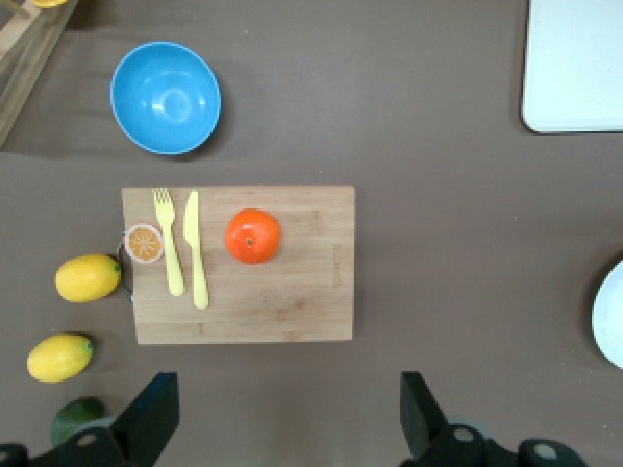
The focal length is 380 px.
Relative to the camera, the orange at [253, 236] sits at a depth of 49.4 centimeters.
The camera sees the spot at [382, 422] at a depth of 63.4 centimeters.
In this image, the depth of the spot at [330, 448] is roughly 63.8 centimeters.
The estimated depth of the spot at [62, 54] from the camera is 50.2 centimeters.
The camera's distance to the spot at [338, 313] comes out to 58.1 centimeters.
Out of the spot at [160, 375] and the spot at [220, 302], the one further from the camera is the spot at [220, 302].
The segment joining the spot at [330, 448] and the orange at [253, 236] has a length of 40.1 centimeters.
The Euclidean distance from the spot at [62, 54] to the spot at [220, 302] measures 40.0 centimeters.
